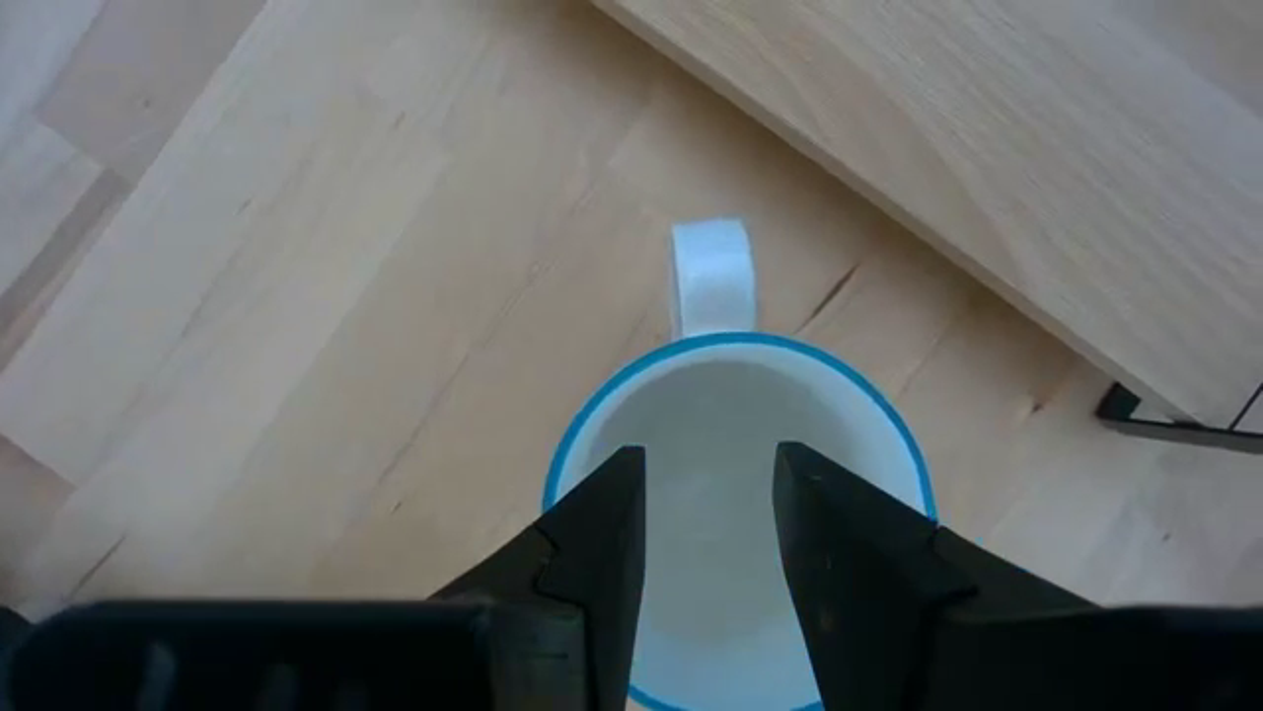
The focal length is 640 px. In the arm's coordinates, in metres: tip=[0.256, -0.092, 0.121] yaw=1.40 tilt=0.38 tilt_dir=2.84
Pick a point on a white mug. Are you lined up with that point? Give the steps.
White mug: pixel (735, 392)
Where the gripper would land: (677, 455)
Offset right in the image ~ 0.012 m
Offset up in the image ~ 0.013 m
Image right, in the arm's axes = (cos(yaw), sin(yaw)) = (cos(1.40), sin(1.40)) = (0.170, 0.985)
Image up, in the arm's axes = (-sin(yaw), cos(yaw)) = (-0.985, 0.170)
Move = offset right * image right + offset up * image up = 0.012 * (0.170, 0.985) + 0.013 * (-0.985, 0.170) = (-0.011, 0.014) m
Target = tip + move = (0.256, -0.092) + (-0.011, 0.014) = (0.245, -0.078) m
Distance to move = sqrt((-0.011)**2 + 0.014**2) = 0.018 m
Lined up (within 0.02 m)? 0.018 < 0.02, so yes
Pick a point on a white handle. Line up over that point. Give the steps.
White handle: pixel (717, 307)
Where the gripper would land: (677, 455)
Offset right in the image ~ 0.010 m
Offset up in the image ~ 0.033 m
Image right, in the arm's axes = (cos(yaw), sin(yaw)) = (cos(1.40), sin(1.40)) = (0.170, 0.985)
Image up, in the arm's axes = (-sin(yaw), cos(yaw)) = (-0.985, 0.170)
Move = offset right * image right + offset up * image up = 0.010 * (0.170, 0.985) + 0.033 * (-0.985, 0.170) = (-0.031, 0.015) m
Target = tip + move = (0.256, -0.092) + (-0.031, 0.015) = (0.225, -0.077) m
Distance to move = sqrt((-0.031)**2 + 0.015**2) = 0.034 m
Lined up before the move (within 0.02 m)? 0.034 >= 0.02, so no
